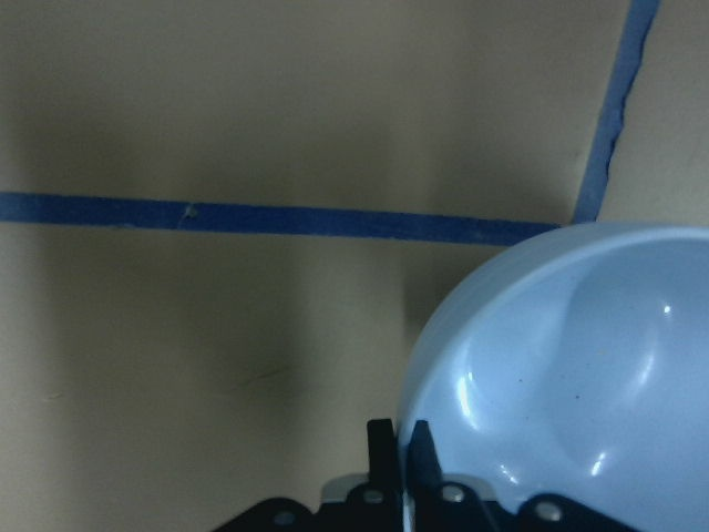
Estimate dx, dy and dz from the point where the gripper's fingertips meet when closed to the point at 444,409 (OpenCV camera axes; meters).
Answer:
(0.018, -0.008, 0.019)

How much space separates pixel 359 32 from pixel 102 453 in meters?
0.184

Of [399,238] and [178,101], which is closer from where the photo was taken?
[178,101]

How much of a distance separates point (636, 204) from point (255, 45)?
0.472 feet

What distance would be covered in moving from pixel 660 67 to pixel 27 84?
19.9 centimetres

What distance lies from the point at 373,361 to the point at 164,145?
10.9 cm

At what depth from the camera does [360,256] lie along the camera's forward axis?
18.4 cm

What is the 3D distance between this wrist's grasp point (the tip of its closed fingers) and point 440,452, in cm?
2.5

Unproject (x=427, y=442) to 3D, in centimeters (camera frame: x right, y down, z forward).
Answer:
(1.9, 4.8, 14.1)

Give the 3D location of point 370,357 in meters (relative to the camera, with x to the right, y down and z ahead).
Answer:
(0.005, 0.035, 0.201)

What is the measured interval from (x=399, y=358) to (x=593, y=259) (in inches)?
3.16

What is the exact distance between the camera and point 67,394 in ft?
0.630

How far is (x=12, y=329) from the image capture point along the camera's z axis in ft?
0.589

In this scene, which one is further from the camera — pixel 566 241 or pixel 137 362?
pixel 137 362

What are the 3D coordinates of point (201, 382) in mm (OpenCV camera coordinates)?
(-60, 44, 197)

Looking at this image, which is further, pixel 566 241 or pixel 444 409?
pixel 444 409

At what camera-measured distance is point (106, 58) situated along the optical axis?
0.150 meters

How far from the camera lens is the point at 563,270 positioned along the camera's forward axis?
167 millimetres

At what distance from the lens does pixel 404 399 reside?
0.495 ft

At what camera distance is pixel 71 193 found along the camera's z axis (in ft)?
0.538

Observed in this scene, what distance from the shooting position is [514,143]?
17.4cm

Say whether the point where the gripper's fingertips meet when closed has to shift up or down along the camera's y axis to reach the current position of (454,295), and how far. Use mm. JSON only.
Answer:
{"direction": "up", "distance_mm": 49}

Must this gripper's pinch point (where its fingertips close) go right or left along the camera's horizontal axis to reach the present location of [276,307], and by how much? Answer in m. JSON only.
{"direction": "left", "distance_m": 0.042}

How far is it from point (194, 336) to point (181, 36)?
101 mm

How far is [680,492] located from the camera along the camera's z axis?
177mm
